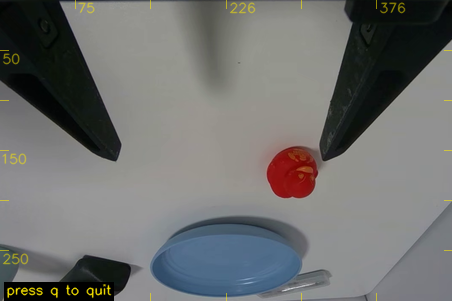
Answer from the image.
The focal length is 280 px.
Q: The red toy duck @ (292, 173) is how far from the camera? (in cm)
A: I'd estimate 23.1 centimeters.
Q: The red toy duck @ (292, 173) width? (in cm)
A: Best guess: 4.4 centimeters.
